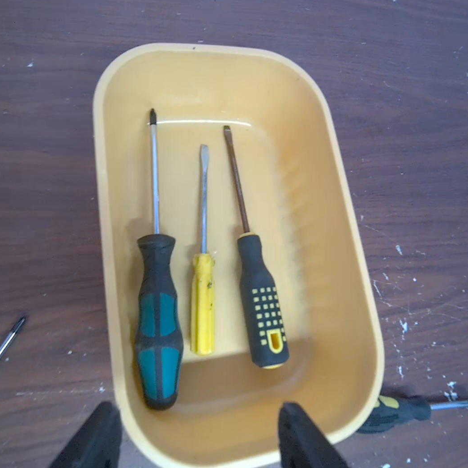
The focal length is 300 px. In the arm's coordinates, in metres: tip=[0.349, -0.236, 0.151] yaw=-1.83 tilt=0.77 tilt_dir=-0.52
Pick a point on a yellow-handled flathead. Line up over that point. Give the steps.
Yellow-handled flathead: pixel (204, 303)
Spot straight below the gripper: (156, 366)
Gap right in the image ≈ 0.036 m
Gap up in the image ≈ 0.036 m
Image right, in the arm's axes = (cos(yaw), sin(yaw)) = (cos(-1.83), sin(-1.83)) = (-0.256, -0.967)
Image up, in the arm's axes = (-sin(yaw), cos(yaw)) = (0.967, -0.256)
Move = gap right × image right + gap up × image up = 0.036 × (-0.256, -0.967) + 0.036 × (0.967, -0.256) = (0.026, -0.044) m
Goal = tip + move = (0.349, -0.236) + (0.026, -0.044) = (0.375, -0.280) m
Length of the move = √(0.026² + (-0.044)²) = 0.051 m
Lined up to begin with (within 0.02 m)? 0.051 ≥ 0.02, so no
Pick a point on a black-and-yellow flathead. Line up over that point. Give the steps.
Black-and-yellow flathead: pixel (262, 303)
Spot straight below the gripper: (156, 366)
Gap right in the image ≈ 0.075 m
Gap up in the image ≈ 0.036 m
Image right, in the arm's axes = (cos(yaw), sin(yaw)) = (cos(-1.83), sin(-1.83)) = (-0.256, -0.967)
Image up, in the arm's axes = (-sin(yaw), cos(yaw)) = (0.967, -0.256)
Move = gap right × image right + gap up × image up = 0.075 × (-0.256, -0.967) + 0.036 × (0.967, -0.256) = (0.016, -0.082) m
Goal = tip + move = (0.349, -0.236) + (0.016, -0.082) = (0.365, -0.318) m
Length of the move = √(0.016² + (-0.082)²) = 0.084 m
Lined up to begin with (within 0.02 m)? 0.084 ≥ 0.02, so no
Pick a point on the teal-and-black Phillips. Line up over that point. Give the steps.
Teal-and-black Phillips: pixel (159, 318)
Spot straight below the gripper: (156, 366)
Gap right in the image ≈ 0.001 m
Gap up in the image ≈ 0.026 m
Image right, in the arm's axes = (cos(yaw), sin(yaw)) = (cos(-1.83), sin(-1.83)) = (-0.256, -0.967)
Image up, in the arm's axes = (-sin(yaw), cos(yaw)) = (0.967, -0.256)
Move = gap right × image right + gap up × image up = 0.001 × (-0.256, -0.967) + 0.026 × (0.967, -0.256) = (0.025, -0.008) m
Goal = tip + move = (0.349, -0.236) + (0.025, -0.008) = (0.374, -0.244) m
Length of the move = √(0.025² + (-0.008)²) = 0.026 m
Lined up to begin with (within 0.02 m)? 0.026 ≥ 0.02, so no
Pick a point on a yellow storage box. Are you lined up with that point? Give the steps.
Yellow storage box: pixel (318, 206)
Spot straight below the gripper: (156, 366)
Gap right in the image ≈ 0.117 m
Gap up in the image ≈ 0.104 m
Image right, in the arm's axes = (cos(yaw), sin(yaw)) = (cos(-1.83), sin(-1.83)) = (-0.256, -0.967)
Image up, in the arm's axes = (-sin(yaw), cos(yaw)) = (0.967, -0.256)
Move = gap right × image right + gap up × image up = 0.117 × (-0.256, -0.967) + 0.104 × (0.967, -0.256) = (0.071, -0.140) m
Goal = tip + move = (0.349, -0.236) + (0.071, -0.140) = (0.420, -0.376) m
Length of the move = √(0.071² + (-0.140)²) = 0.157 m
Lined up (within 0.02 m)? 0.157 ≥ 0.02, so no
